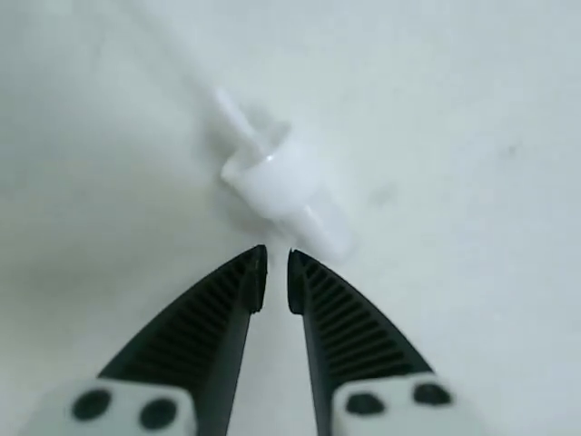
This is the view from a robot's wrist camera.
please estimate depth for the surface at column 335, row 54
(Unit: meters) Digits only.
0.143
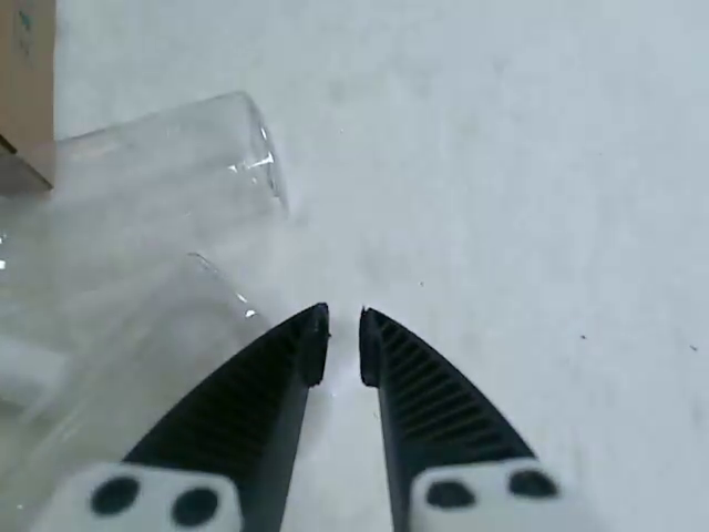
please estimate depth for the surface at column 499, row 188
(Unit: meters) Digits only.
0.203
